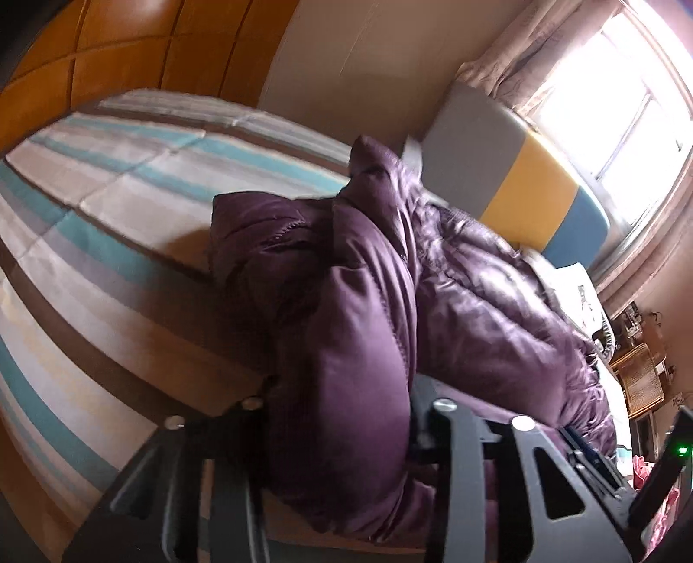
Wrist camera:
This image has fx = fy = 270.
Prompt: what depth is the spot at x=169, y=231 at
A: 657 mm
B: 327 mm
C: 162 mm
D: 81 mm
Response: C

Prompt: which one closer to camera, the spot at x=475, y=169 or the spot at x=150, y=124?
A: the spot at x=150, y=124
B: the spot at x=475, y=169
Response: A

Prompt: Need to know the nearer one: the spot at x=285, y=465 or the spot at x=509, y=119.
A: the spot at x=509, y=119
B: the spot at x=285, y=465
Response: B

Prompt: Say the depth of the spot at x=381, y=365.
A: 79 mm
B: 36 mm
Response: A

